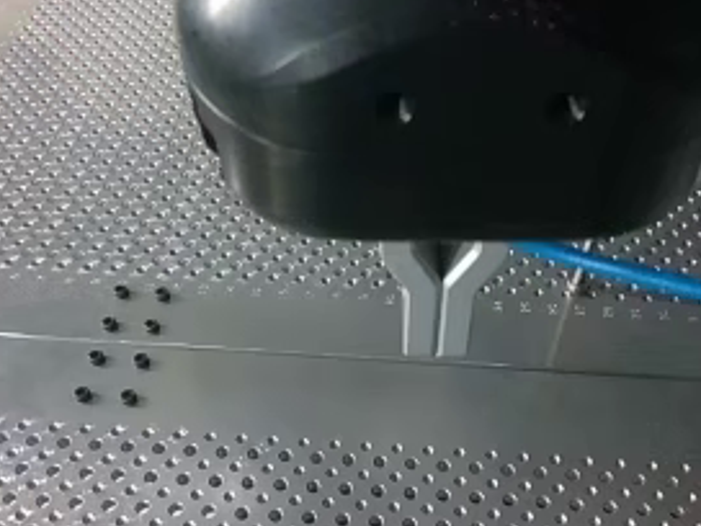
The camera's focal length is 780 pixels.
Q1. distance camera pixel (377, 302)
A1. Roughly 57.5 centimetres.

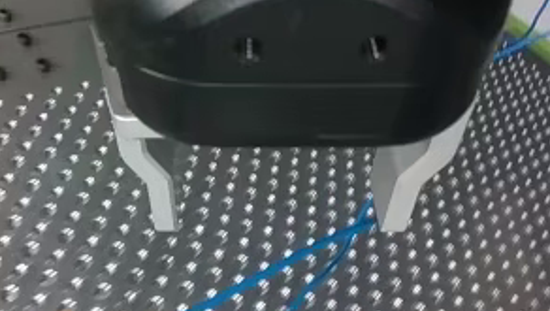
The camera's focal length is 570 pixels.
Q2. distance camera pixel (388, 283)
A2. Roughly 36.0 centimetres.

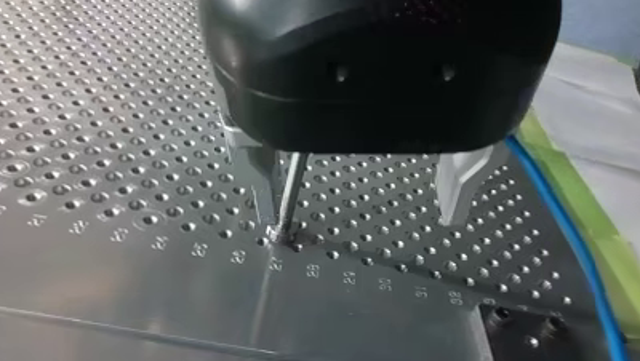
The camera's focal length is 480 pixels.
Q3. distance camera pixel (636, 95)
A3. Roughly 75.3 centimetres.

